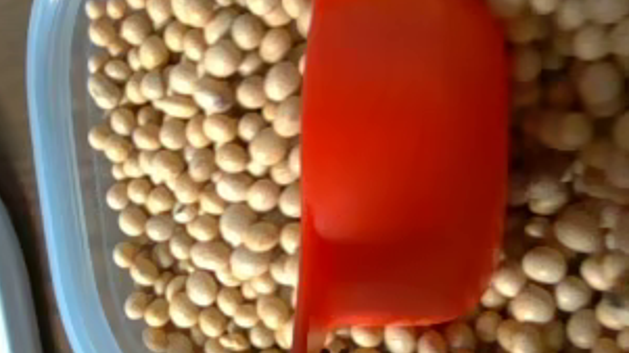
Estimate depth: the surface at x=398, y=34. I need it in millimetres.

101 millimetres from the camera.

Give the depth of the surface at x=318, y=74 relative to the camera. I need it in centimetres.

About 10 centimetres.

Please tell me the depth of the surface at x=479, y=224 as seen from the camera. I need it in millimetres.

The surface at x=479, y=224 sits about 100 millimetres away.

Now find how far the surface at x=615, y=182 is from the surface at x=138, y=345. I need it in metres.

Roughly 0.10 metres in a straight line.

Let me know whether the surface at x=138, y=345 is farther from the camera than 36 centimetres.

no

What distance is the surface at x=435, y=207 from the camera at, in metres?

The camera is 0.10 metres from the surface at x=435, y=207.

